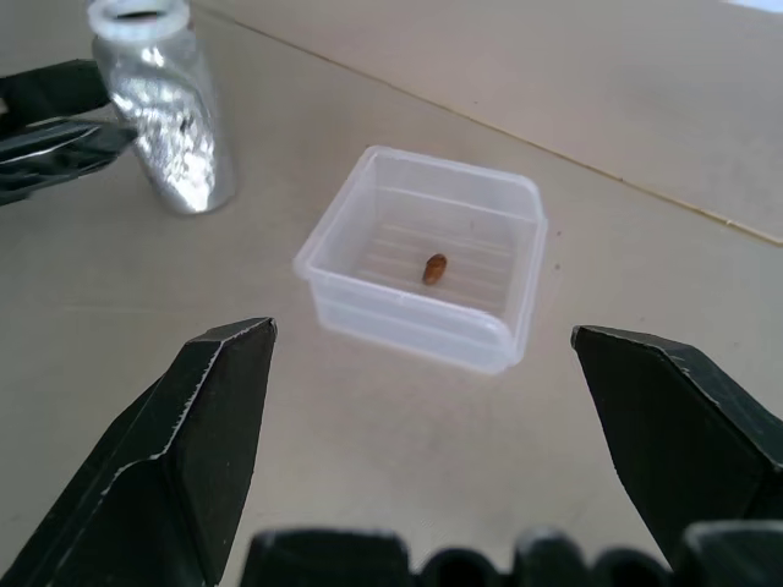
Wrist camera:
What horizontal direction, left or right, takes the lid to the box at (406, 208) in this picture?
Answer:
Right
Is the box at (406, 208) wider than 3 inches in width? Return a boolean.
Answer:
True
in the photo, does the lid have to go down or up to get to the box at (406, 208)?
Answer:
Down
